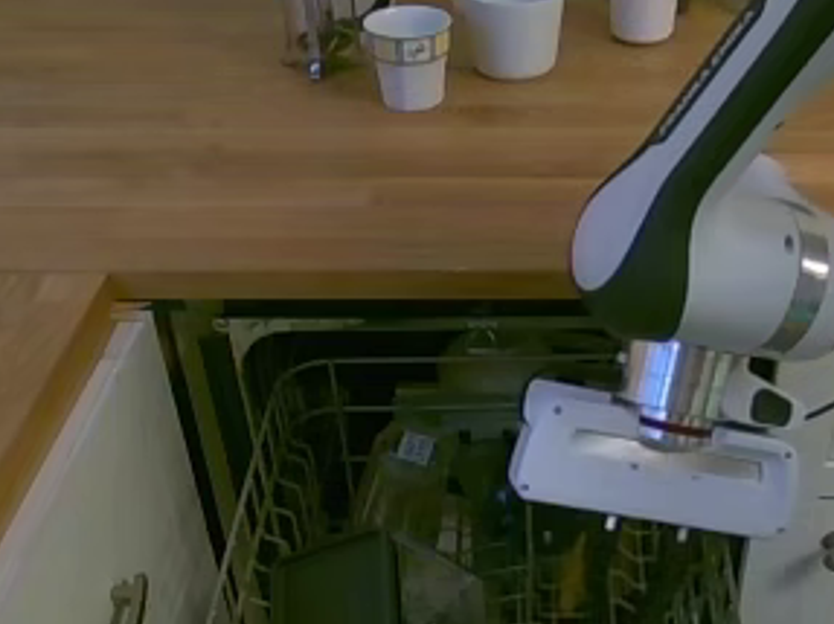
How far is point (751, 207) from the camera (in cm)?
65.5
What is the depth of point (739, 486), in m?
0.794
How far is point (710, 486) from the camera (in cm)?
79.0
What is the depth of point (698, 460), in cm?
78.9
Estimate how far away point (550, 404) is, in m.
0.764
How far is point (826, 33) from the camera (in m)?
0.555
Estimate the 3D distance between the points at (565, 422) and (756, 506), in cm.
15.0
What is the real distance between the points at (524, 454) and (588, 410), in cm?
5.2
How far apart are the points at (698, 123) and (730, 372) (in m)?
0.207
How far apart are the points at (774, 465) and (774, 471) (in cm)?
0.4
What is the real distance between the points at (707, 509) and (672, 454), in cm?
4.6
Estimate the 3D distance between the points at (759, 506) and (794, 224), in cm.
22.2
